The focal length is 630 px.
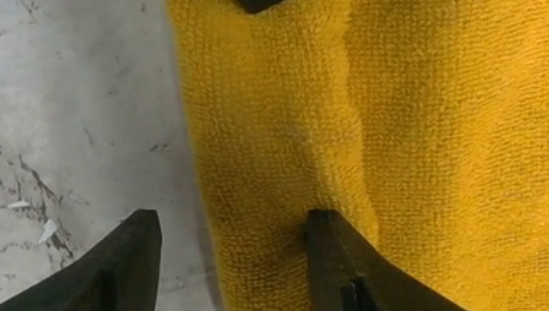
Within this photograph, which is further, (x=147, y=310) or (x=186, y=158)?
(x=186, y=158)

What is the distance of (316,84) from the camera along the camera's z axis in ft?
0.458

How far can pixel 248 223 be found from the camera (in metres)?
0.151

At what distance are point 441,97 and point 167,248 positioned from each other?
0.078 meters

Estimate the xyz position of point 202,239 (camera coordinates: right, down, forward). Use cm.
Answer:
(-1.9, 2.2, 16.5)

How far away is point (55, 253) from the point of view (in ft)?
0.519

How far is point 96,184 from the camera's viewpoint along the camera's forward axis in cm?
15.4

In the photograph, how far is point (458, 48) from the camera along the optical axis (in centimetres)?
14.1

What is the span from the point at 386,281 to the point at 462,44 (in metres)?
0.067

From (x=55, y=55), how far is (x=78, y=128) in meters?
0.018

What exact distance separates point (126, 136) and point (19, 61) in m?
0.030

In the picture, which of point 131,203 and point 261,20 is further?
point 131,203

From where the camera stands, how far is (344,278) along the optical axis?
0.330 ft

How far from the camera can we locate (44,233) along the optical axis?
0.156 m

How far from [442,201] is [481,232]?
0.017m

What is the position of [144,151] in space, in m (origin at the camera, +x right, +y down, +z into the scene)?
(-0.032, -0.001, 0.153)

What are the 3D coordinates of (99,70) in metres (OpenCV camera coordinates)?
(-0.041, -0.020, 0.144)

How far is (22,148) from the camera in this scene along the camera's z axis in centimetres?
14.7

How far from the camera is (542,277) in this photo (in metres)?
0.174

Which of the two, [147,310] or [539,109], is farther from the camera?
[539,109]
